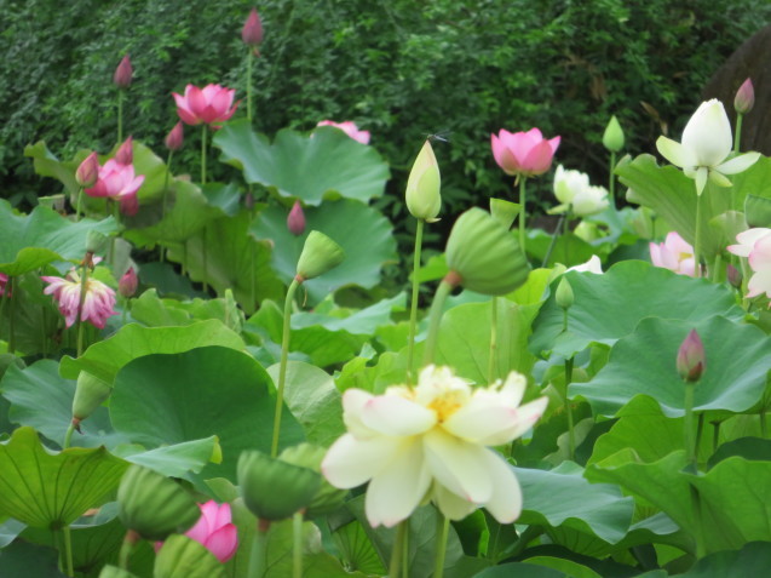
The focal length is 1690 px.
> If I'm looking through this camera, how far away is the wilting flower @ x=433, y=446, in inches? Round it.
roughly 60 in
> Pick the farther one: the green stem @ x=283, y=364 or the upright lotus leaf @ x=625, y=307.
the upright lotus leaf
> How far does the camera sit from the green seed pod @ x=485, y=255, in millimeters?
roughly 1636 mm
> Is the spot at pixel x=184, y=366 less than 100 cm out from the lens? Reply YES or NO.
NO
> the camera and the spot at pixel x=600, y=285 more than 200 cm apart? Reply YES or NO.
YES
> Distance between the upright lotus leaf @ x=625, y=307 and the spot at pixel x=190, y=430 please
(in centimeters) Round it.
roughly 75 cm
